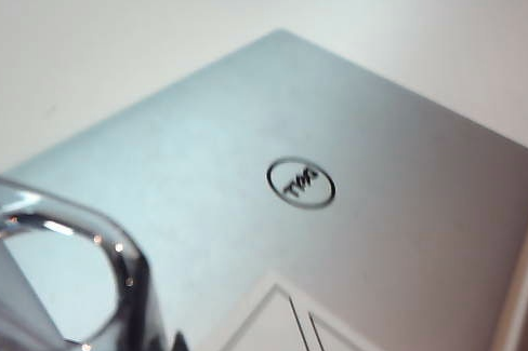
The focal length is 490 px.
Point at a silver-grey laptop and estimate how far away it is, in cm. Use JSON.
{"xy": [284, 160], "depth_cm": 29.3}
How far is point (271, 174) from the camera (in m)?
0.282
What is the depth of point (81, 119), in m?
0.328
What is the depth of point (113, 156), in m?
0.271
